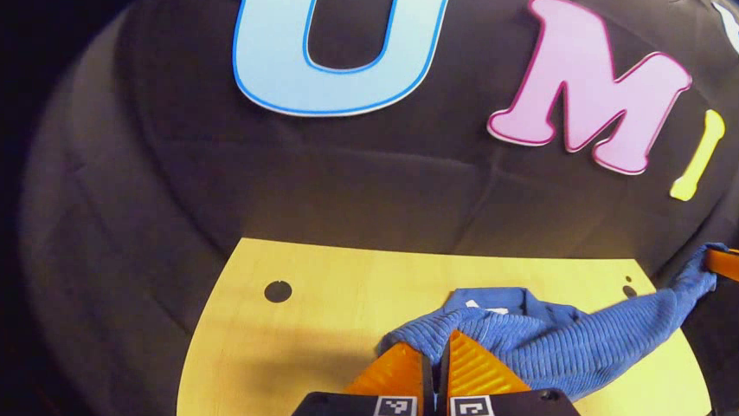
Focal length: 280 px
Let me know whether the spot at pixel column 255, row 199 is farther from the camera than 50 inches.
no

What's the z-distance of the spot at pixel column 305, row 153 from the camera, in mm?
It's about 441 millimeters away.

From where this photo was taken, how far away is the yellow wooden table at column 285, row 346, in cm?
The yellow wooden table at column 285, row 346 sits about 40.3 centimeters away.

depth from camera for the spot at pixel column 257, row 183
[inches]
Looks like 19.5 inches.

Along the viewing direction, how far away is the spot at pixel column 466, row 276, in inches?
21.5 inches or so.

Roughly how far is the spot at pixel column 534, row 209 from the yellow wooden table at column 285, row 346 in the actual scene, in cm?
About 53.9 centimeters apart.

